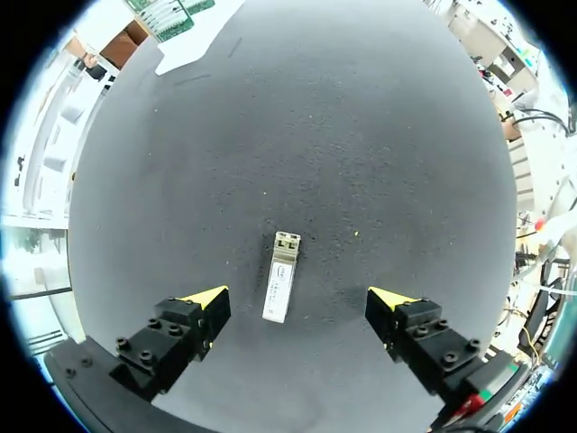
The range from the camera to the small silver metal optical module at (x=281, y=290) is 10 cm.
